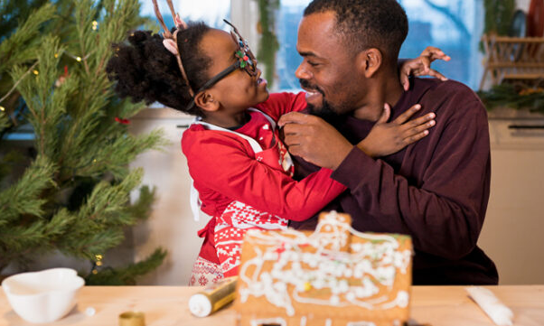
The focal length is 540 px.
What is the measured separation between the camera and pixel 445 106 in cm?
130

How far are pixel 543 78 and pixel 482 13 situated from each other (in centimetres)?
51

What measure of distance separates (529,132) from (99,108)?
6.20 feet

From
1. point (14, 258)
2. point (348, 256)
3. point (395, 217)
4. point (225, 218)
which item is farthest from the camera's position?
point (14, 258)

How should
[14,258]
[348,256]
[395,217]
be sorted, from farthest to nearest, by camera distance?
[14,258] > [395,217] > [348,256]

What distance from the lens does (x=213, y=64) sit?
144cm

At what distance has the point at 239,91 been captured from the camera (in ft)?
4.74

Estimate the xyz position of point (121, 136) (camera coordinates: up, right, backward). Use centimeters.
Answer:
(10, -58, -213)

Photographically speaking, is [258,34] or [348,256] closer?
[348,256]

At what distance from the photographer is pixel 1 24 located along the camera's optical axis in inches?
82.8

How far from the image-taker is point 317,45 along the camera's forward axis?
133 centimetres

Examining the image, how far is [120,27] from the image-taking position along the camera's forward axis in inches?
76.1

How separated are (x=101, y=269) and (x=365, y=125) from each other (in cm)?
162

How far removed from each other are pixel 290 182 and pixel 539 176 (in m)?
1.67

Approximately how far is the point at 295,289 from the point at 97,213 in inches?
58.3

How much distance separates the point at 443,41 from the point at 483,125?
1777 mm

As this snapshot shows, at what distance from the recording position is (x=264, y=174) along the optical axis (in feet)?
4.33

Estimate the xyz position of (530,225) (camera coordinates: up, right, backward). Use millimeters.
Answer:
(-297, 1233, -2559)

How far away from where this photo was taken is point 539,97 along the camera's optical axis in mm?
2350

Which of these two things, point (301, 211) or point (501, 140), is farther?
point (501, 140)

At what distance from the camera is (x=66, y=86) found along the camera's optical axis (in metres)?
1.90

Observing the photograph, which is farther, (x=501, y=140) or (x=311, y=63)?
(x=501, y=140)

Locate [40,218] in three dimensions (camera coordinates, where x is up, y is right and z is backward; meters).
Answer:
(-0.22, -0.91, -2.17)
